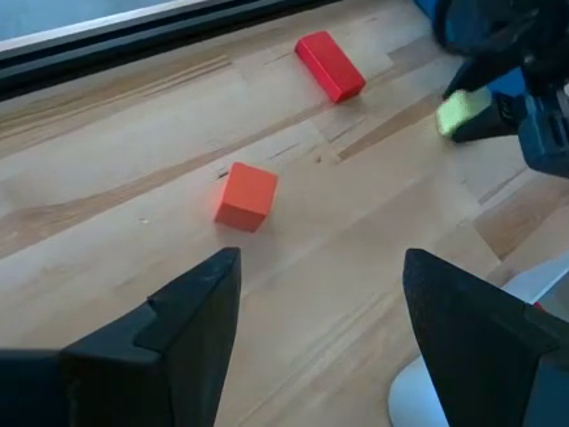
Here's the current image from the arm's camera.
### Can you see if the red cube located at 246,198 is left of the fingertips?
Yes

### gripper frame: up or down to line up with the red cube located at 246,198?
Down

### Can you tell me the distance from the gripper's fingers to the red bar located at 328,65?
27.0 centimetres

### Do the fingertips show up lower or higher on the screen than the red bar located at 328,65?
Lower

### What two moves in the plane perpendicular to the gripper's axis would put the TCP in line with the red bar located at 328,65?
1.9 centimetres right, 3.8 centimetres up

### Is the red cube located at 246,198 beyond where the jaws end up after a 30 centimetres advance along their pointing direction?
No

